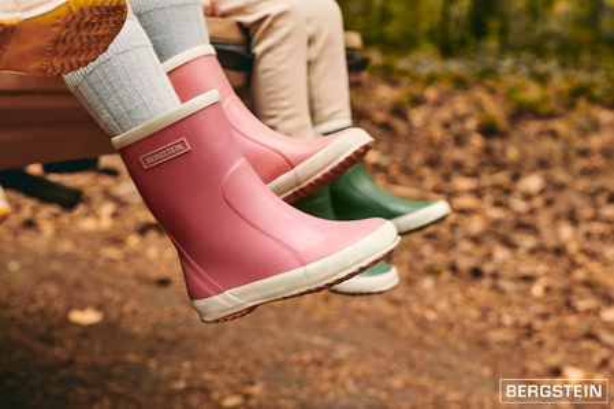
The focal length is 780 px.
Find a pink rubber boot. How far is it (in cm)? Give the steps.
Pixel: (238, 216)
Edge pixels: (123, 134), (331, 285)
Apparent span = sqrt((331 - 123)^2 + (285 - 134)^2) = 257 px
Physical span ≈ 22.7 cm
Depth = focal length * physical span / apparent span = 780 * 22.7 / 257 = 68.9 cm
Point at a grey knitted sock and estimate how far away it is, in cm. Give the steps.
Pixel: (125, 82)
Edge pixels: (104, 129), (147, 36)
Apparent span = sqrt((147 - 104)^2 + (129 - 36)^2) = 102 px
Physical span ≈ 8.6 cm
Depth = focal length * physical span / apparent span = 780 * 8.6 / 102 = 65.8 cm
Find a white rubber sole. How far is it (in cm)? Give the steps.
Pixel: (301, 276)
Edge pixels: (200, 315), (399, 238)
Apparent span = sqrt((399 - 200)^2 + (315 - 238)^2) = 213 px
Physical span ≈ 18.5 cm
Depth = focal length * physical span / apparent span = 780 * 18.5 / 213 = 67.7 cm
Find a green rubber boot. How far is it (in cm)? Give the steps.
Pixel: (380, 203)
Edge pixels: (331, 189), (445, 216)
Apparent span = sqrt((445 - 331)^2 + (216 - 189)^2) = 117 px
Physical span ≈ 14.2 cm
Depth = focal length * physical span / apparent span = 780 * 14.2 / 117 = 94.7 cm
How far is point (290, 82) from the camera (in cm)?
83.1
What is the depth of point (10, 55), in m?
0.515
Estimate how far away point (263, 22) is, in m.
0.839
